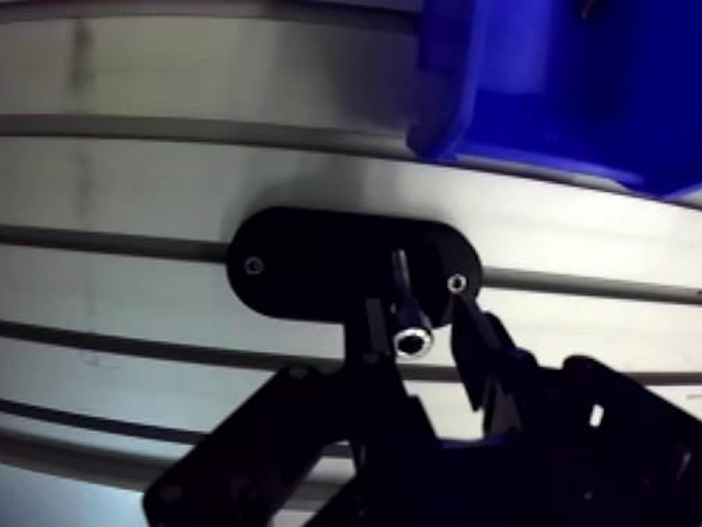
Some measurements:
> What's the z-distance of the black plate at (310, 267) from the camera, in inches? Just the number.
8.3
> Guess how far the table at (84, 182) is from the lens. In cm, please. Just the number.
20.3
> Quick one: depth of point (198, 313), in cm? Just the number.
22.7
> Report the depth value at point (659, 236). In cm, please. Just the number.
22.8
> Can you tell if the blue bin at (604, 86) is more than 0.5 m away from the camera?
No
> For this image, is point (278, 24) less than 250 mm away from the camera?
Yes
